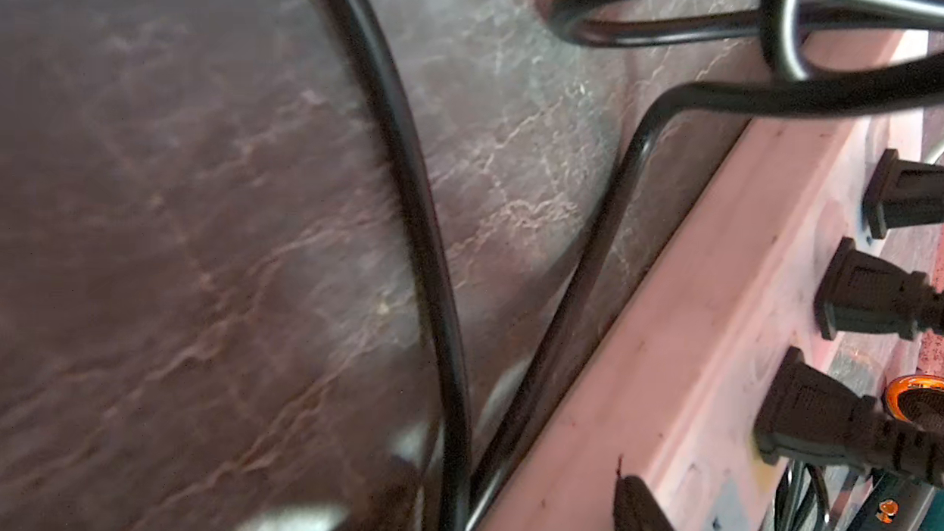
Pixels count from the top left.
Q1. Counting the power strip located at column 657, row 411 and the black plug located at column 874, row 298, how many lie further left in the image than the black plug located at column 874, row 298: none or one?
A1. one

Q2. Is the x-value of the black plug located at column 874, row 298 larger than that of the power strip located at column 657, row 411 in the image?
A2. yes

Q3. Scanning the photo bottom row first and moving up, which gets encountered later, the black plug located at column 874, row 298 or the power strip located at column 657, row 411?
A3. the black plug

